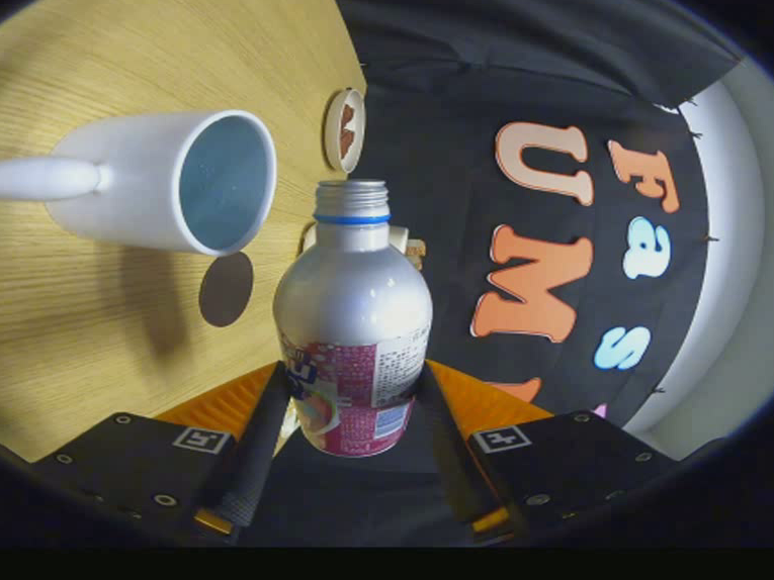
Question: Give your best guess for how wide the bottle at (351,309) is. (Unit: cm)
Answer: 5.9 cm

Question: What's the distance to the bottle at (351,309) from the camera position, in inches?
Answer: 4.2 in

